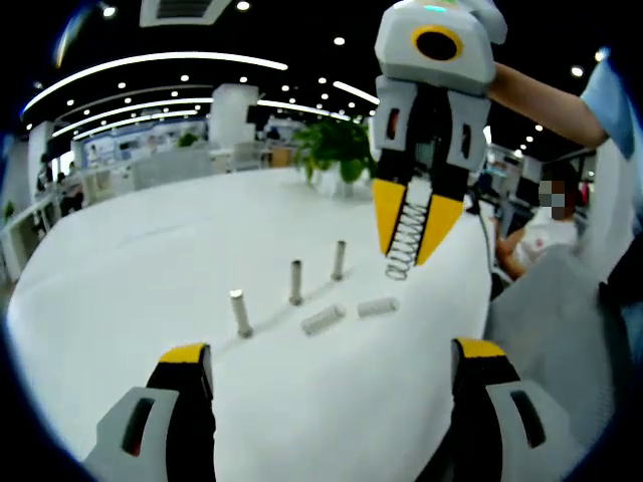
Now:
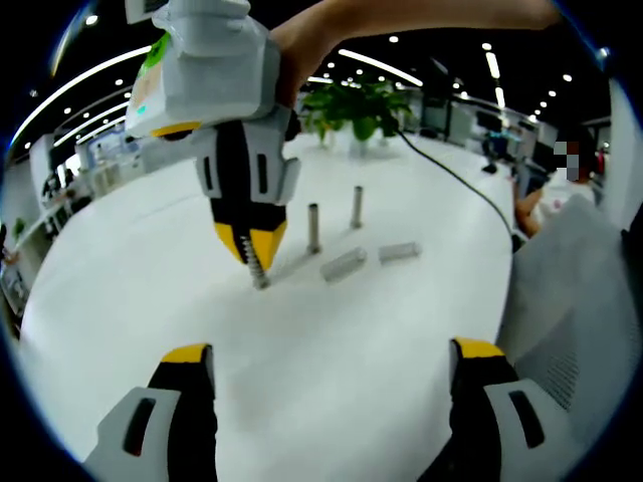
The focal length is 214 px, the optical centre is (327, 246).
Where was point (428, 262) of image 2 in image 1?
[405, 316]
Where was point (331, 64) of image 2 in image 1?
[324, 95]
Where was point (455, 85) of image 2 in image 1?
hidden
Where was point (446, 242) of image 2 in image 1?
[424, 294]
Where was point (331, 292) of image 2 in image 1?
[310, 344]
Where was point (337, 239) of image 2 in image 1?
[318, 291]
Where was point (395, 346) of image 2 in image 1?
[369, 398]
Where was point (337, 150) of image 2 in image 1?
[323, 189]
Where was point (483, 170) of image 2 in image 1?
[467, 211]
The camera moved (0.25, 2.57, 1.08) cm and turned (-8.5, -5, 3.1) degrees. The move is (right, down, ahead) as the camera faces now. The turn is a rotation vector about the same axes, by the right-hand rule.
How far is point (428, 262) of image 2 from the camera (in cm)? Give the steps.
Same point in image 1: (405, 316)
Lens distortion: too large to triangulate
Depth ≈ 23.6 cm
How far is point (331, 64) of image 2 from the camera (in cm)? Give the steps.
Same point in image 1: (324, 95)
Lens distortion: too large to triangulate
Depth ≈ 427.7 cm
